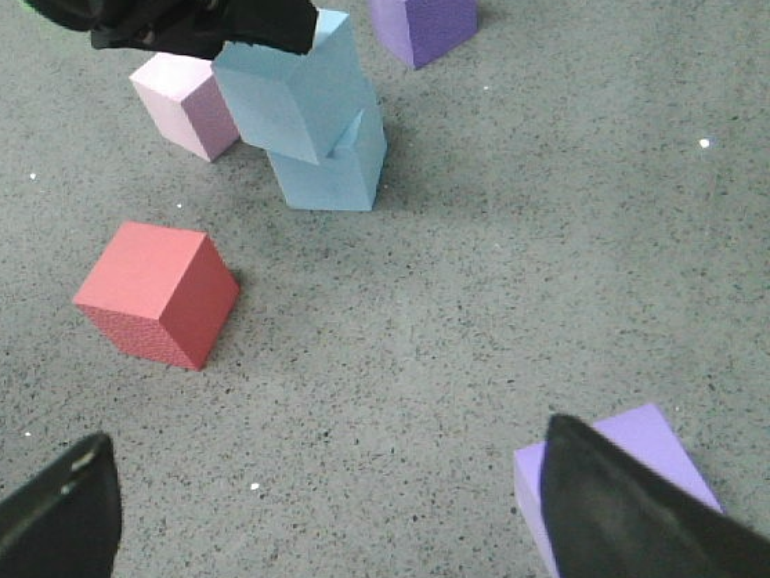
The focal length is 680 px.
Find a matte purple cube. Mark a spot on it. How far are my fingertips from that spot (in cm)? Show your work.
Where the fingertips would meet: pixel (341, 476), depth: about 11.7 cm
Matte purple cube: pixel (425, 14), depth: about 49.9 cm
Forward = object depth - fingertip depth = 49.9 - 11.7 = 38.2 cm
Right of the fingertips: about 7.1 cm
Down from the fingertips: about -23.2 cm
Distance = sqrt(forward^2 + right^2 + down^2) = sqrt(38.2^2 + 7.1^2 + (-23.2)^2) = 45.3 cm
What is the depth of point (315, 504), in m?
0.353
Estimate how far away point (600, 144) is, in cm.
44.6
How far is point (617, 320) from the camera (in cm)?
37.2
